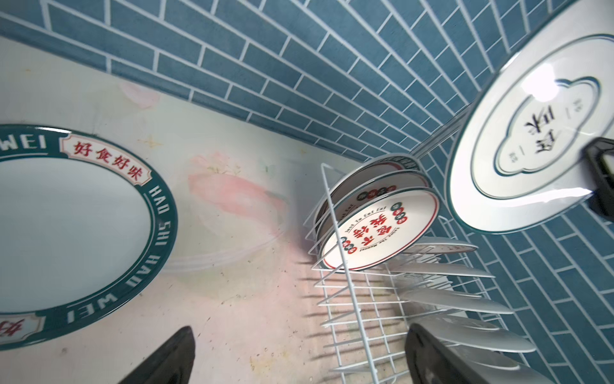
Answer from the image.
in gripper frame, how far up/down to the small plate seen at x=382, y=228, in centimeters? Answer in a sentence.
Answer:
It's 9.2 cm down in the gripper's frame.
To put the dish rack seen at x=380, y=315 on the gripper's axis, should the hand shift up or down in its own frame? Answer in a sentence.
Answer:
You'd move down.
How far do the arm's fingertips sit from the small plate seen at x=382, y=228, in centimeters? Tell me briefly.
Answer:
Approximately 28.6 cm.
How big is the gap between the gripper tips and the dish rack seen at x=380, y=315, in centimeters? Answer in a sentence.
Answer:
Distance is 39.0 cm.
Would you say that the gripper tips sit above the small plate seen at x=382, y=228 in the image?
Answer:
No.
